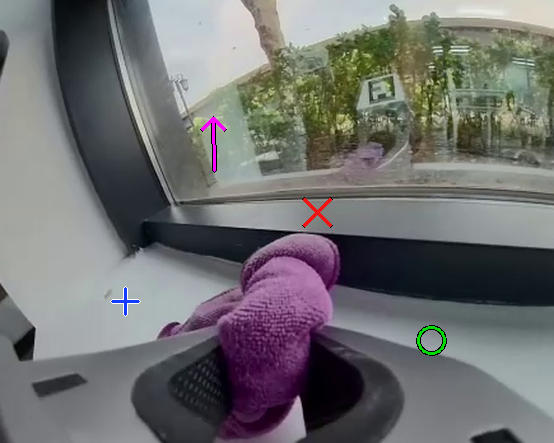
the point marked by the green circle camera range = 9 centimetres
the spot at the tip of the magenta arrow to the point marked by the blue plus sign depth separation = 5 centimetres
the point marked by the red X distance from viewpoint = 17 centimetres
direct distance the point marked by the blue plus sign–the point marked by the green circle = 33 centimetres
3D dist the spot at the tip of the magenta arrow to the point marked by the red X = 22 centimetres
